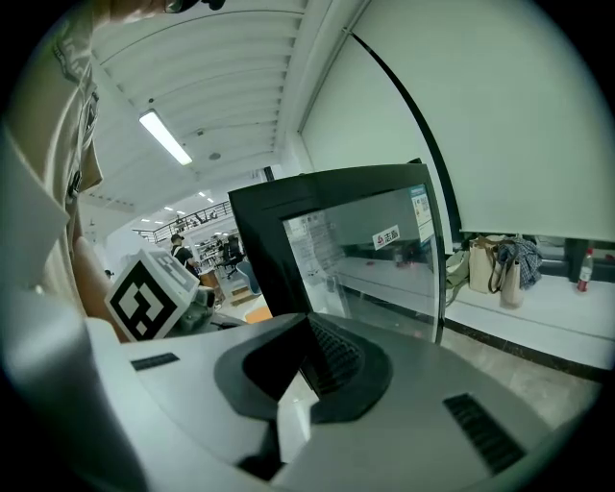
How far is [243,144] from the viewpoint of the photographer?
7.766 feet

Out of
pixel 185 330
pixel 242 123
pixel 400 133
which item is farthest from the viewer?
pixel 242 123

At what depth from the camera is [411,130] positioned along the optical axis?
2.343 ft

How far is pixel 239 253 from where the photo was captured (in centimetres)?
383.9

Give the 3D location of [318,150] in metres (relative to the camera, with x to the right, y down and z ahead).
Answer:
(0.163, -1.317, 1.890)

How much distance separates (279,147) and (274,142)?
6.46 inches

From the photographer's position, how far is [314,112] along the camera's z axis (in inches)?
61.68

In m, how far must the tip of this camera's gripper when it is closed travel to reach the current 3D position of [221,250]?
4.468

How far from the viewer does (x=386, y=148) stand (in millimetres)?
971

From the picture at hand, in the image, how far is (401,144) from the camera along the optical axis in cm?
84.2

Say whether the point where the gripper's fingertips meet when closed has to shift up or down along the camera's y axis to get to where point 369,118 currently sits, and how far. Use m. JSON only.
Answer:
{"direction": "up", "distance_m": 1.104}

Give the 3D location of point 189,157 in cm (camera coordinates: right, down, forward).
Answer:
(-172.0, -123.3, 158.9)

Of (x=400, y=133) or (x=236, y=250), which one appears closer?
(x=400, y=133)

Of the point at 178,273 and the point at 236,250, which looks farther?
the point at 236,250

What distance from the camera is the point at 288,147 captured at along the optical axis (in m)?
2.301

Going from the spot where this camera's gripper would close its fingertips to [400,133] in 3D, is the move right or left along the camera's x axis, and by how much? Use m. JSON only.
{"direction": "right", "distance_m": 0.686}

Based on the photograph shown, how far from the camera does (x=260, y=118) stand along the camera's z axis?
1.872 metres

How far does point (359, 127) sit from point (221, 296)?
3.658 metres

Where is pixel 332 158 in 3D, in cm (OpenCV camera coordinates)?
(32.6, -105.9, 167.8)

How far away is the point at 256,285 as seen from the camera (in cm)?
163.3

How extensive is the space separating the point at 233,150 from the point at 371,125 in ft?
8.482

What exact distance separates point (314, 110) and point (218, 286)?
3672mm

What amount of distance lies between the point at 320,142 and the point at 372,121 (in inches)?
37.51

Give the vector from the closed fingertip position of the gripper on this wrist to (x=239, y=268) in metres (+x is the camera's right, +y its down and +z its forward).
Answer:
(-0.784, 0.267, 1.481)

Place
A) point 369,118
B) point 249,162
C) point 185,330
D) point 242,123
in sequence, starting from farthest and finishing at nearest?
point 249,162 > point 242,123 > point 369,118 > point 185,330

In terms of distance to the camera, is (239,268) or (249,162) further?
(249,162)

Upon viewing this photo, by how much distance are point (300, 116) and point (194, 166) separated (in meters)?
2.232
